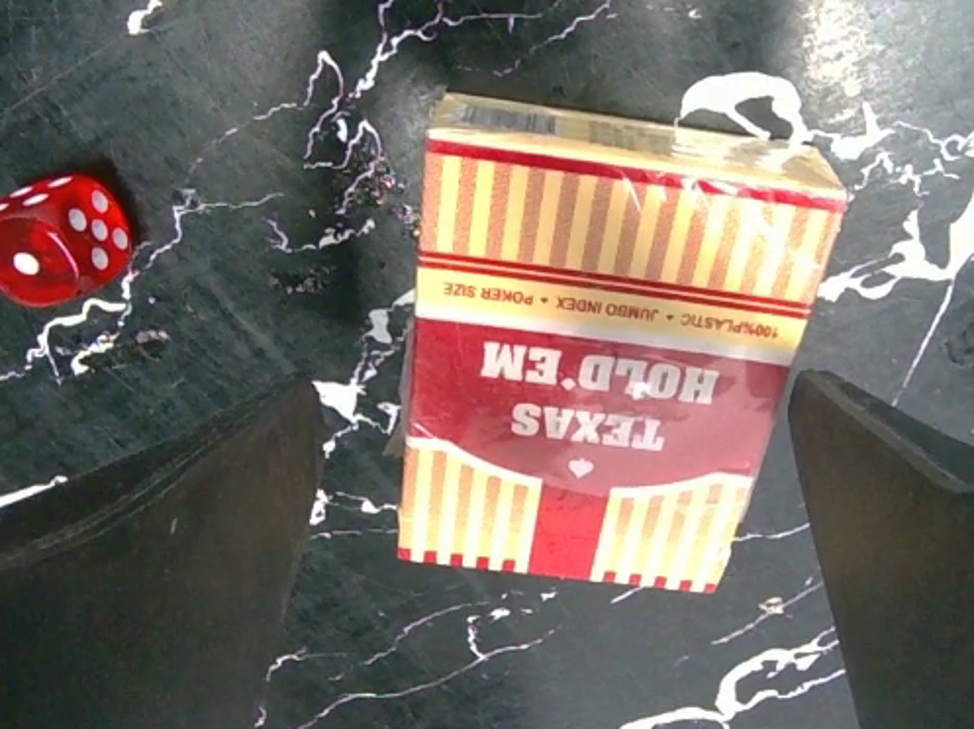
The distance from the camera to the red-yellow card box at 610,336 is 6 inches.
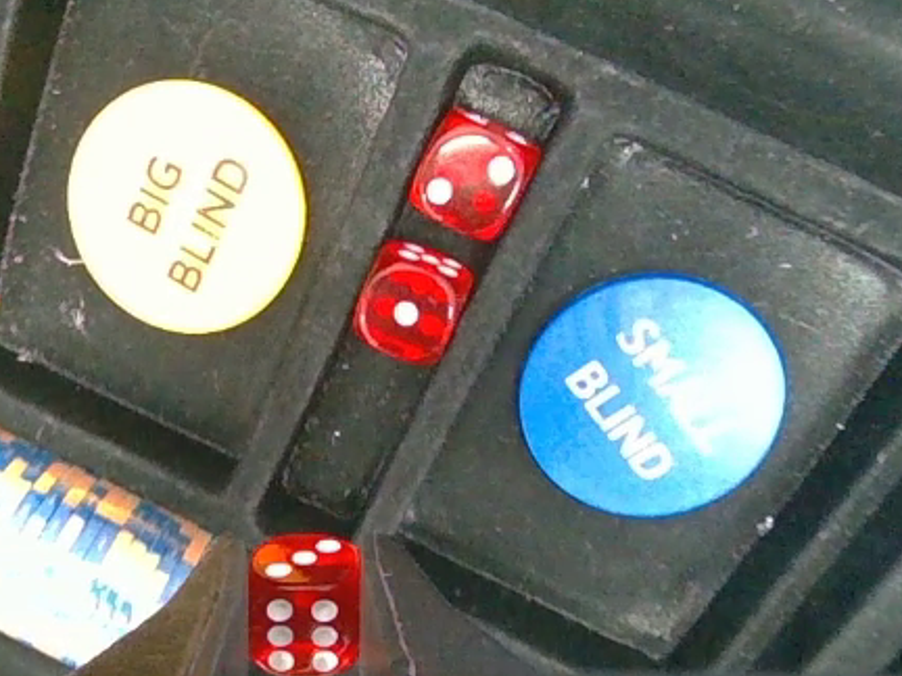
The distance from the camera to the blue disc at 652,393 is 7 inches.
